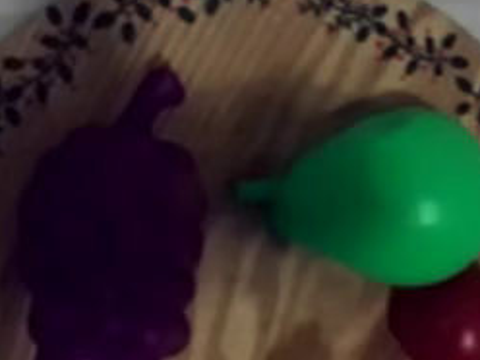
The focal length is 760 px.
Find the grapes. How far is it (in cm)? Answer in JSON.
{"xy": [105, 281], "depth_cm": 23.3}
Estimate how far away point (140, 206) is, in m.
0.233
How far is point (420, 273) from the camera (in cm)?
25.4
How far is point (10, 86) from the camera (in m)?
0.244
